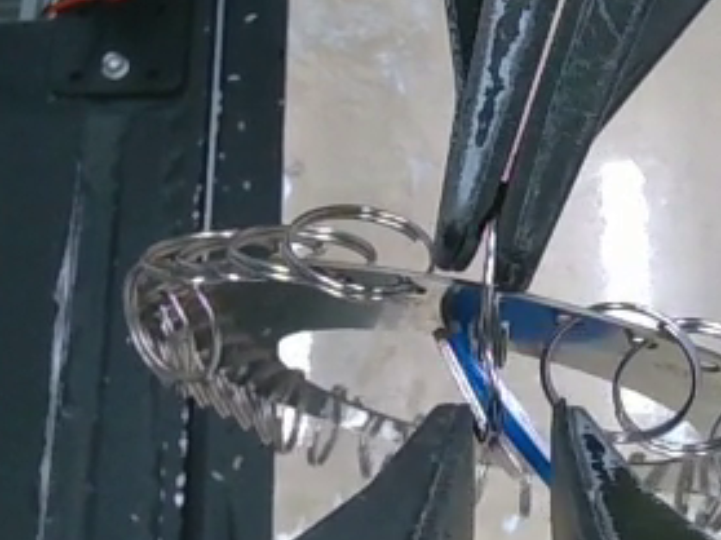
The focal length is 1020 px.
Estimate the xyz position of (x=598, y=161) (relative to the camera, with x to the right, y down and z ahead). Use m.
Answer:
(0.123, -0.056, 0.516)

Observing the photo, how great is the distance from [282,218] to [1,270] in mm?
137

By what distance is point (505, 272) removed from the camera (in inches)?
4.91

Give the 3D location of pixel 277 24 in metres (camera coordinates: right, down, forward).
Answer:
(-0.043, -0.133, 0.570)

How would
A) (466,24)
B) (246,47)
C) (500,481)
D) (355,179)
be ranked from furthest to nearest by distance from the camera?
(246,47) → (355,179) → (500,481) → (466,24)

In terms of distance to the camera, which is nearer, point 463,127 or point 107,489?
point 463,127

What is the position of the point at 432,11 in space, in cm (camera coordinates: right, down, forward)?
(4.0, -14.1, 56.2)

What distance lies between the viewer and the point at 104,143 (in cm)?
54.8

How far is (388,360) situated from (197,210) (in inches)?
4.99

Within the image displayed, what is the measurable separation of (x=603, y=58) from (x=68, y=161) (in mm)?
465

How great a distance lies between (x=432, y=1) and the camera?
565 millimetres

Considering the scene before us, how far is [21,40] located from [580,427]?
514 mm

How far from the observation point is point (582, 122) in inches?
4.63

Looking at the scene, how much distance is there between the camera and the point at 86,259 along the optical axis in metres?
0.525

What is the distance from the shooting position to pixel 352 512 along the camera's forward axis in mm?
101

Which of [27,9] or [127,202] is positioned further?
[27,9]

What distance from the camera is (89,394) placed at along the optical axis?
499 mm

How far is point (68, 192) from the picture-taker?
0.539 metres

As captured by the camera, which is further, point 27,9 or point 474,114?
point 27,9

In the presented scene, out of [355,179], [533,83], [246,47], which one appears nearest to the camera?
[533,83]

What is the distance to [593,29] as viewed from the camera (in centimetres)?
11.5

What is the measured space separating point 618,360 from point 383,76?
41.9cm

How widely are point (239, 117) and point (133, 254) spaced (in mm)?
91
